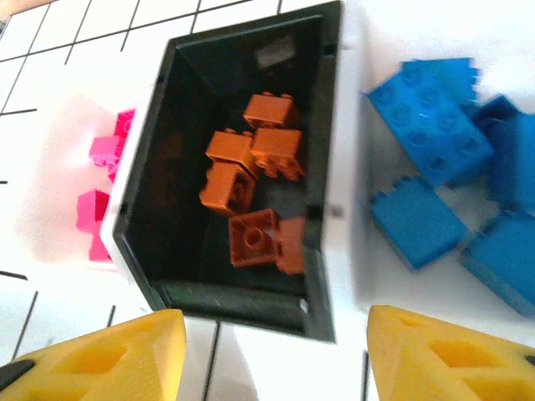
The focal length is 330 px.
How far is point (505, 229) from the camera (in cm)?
15.3
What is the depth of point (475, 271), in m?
0.172
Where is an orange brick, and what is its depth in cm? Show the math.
Location: (229, 146)
Edge pixels: (233, 161), (244, 135)
Size in pixels = sqrt((244 - 233)^2 + (161 - 135)^2) = 28 px
True size ≈ 2.0 cm
Distance from the camera = focal length * true size / size in pixels = 330 * 2.0 / 28 = 23.6 cm
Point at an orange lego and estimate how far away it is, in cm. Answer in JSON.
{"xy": [227, 192], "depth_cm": 21.9}
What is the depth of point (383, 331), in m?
0.081
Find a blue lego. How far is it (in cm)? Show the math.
Location: (422, 229)
Edge pixels: (394, 190), (442, 254)
Size in pixels = sqrt((442 - 394)^2 + (254 - 190)^2) = 80 px
True size ≈ 4.0 cm
Distance from the camera = focal length * true size / size in pixels = 330 * 4.0 / 80 = 16.5 cm
